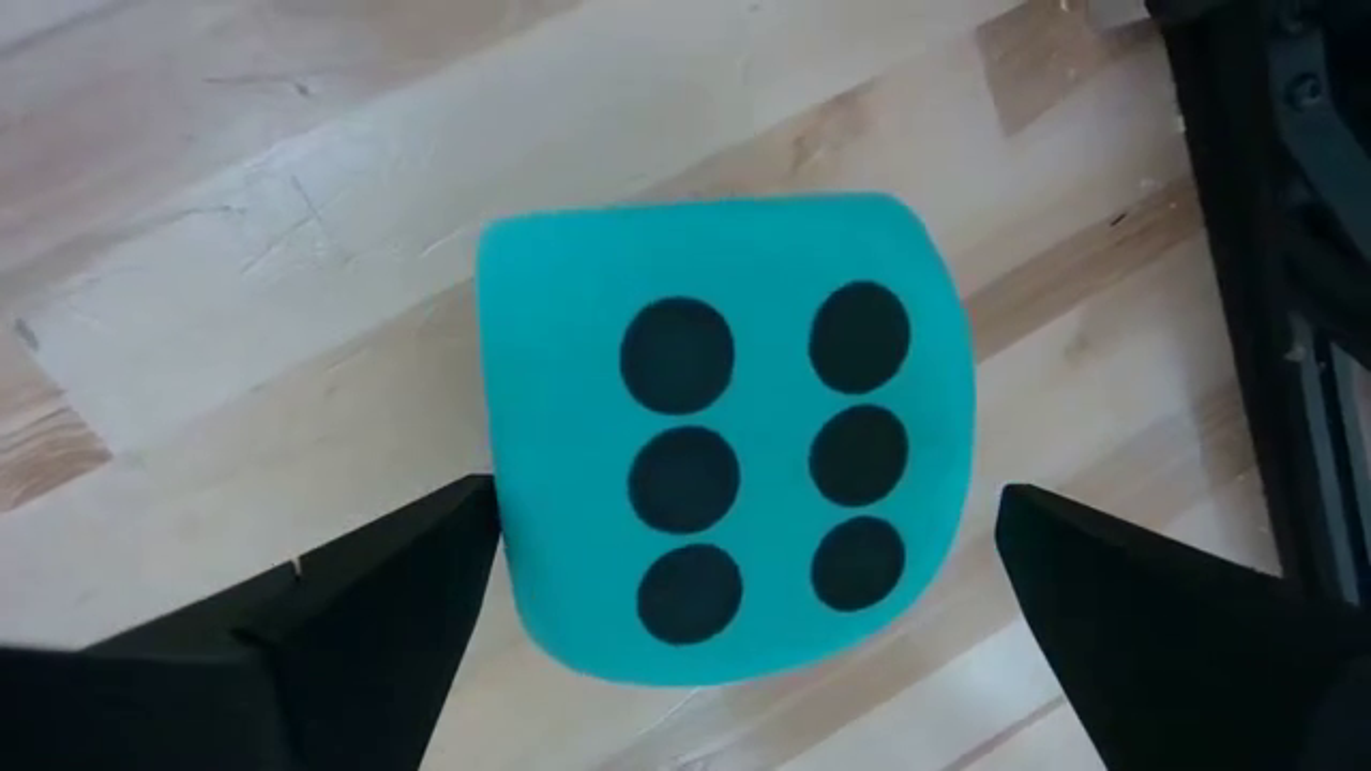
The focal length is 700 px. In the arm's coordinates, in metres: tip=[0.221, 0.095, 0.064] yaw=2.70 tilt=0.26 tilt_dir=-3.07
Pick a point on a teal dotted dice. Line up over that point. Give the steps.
Teal dotted dice: pixel (729, 437)
Going straight down, the gripper lands at: (745, 496)
Gap right in the picture ≈ -0.002 m
Gap up in the picture ≈ 0.010 m
Picture right, in the arm's axes = (cos(yaw), sin(yaw)) = (cos(2.70), sin(2.70)) = (-0.904, 0.427)
Picture up, in the arm's axes = (-sin(yaw), cos(yaw)) = (-0.427, -0.904)
Move = gap right × picture right + gap up × picture up = -0.002 × (-0.904, 0.427) + 0.010 × (-0.427, -0.904) = (-0.002, -0.010) m
Goal = tip + move = (0.221, 0.095) + (-0.002, -0.010) = (0.219, 0.085) m
Distance to move = √((-0.002)² + (-0.010)²) = 0.010 m
Already lined up (within 0.02 m)? 0.010 < 0.02, so yes
